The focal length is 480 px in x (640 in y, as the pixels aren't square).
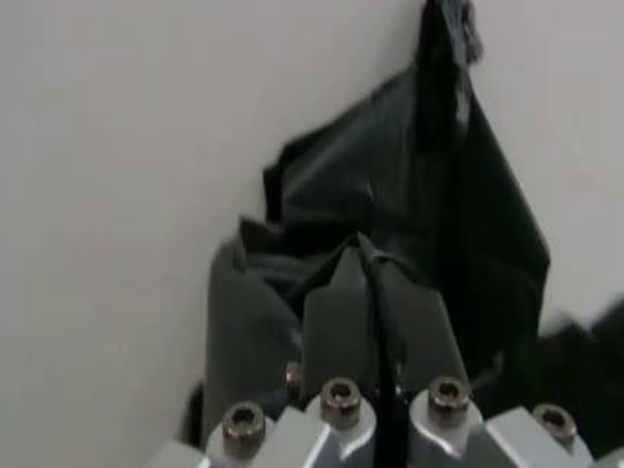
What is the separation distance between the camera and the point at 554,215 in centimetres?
55.4

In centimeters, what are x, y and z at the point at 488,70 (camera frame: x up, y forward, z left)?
(12.6, 49.9, -18.4)

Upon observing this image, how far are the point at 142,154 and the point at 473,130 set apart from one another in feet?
0.98

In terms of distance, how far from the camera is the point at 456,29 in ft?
1.44

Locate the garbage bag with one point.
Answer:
(254, 316)

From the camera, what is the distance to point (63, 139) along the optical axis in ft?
1.18

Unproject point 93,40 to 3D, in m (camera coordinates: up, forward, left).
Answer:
(0.106, 0.360, 0.160)

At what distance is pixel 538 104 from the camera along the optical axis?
0.53m

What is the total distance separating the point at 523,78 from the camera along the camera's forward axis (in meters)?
0.52

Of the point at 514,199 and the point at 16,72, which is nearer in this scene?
the point at 16,72

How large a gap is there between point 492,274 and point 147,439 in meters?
0.34

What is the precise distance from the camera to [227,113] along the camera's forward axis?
40.3 centimetres

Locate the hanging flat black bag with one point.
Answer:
(472, 199)

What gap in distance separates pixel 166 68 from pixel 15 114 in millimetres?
108

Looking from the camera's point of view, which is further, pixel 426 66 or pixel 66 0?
pixel 426 66

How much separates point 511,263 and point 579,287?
175 mm

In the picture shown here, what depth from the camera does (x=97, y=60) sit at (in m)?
0.36

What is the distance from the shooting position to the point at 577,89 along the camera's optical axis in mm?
549
